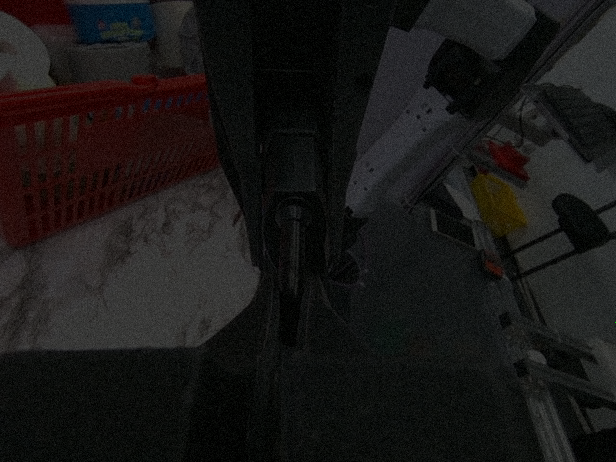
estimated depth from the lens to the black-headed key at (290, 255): 13.4 centimetres.
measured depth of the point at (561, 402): 89.6 centimetres.
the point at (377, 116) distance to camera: 77.8 centimetres.
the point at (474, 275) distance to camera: 88.3 centimetres.
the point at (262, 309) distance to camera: 10.5 centimetres.
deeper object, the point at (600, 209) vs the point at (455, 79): The point at (600, 209).
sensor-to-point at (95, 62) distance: 48.0 centimetres.
